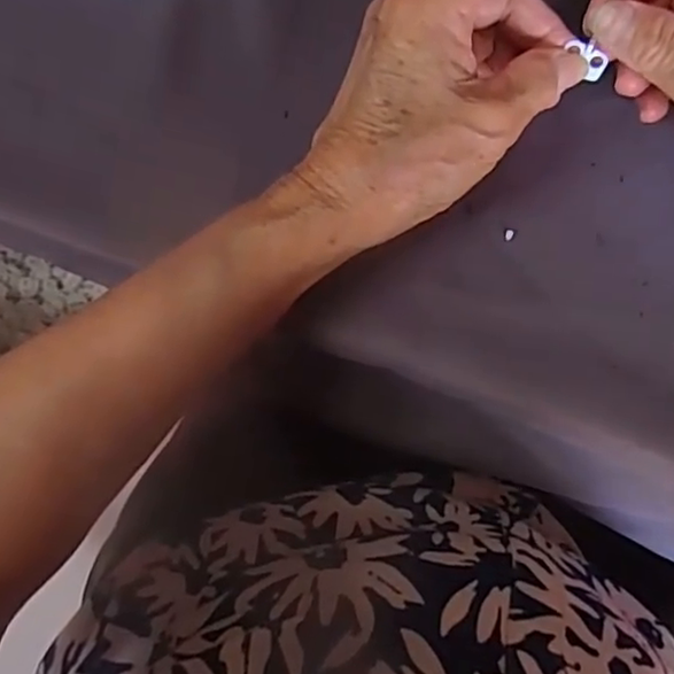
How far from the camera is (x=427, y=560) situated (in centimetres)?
30.1

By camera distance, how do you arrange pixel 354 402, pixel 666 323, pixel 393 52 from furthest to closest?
pixel 354 402 → pixel 666 323 → pixel 393 52

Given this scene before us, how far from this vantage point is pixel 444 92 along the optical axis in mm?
228

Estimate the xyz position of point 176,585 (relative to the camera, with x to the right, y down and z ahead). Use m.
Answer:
(-0.069, 0.107, 0.333)

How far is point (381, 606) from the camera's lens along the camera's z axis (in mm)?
283

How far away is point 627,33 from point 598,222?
0.078m

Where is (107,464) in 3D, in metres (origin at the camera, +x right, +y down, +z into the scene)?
(-0.081, 0.045, 0.270)

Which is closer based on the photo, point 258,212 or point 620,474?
point 258,212

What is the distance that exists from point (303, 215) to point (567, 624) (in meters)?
0.192

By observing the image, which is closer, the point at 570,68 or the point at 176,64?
the point at 570,68

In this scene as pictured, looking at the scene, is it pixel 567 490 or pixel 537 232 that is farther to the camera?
pixel 567 490

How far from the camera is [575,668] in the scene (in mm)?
276

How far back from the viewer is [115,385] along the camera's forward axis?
0.822 ft

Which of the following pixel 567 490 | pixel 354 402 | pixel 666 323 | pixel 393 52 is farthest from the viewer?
pixel 354 402

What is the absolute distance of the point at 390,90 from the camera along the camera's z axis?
228 mm

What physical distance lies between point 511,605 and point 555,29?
0.740 feet

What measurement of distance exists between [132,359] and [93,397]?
0.057ft

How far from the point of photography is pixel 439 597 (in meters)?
0.286

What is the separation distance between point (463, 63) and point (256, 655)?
228 millimetres

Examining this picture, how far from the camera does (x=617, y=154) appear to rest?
0.291 meters

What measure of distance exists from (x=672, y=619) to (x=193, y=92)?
0.340 metres

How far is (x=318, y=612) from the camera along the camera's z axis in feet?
0.931

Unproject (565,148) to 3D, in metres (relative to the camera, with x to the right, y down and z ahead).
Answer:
(0.099, -0.081, 0.294)
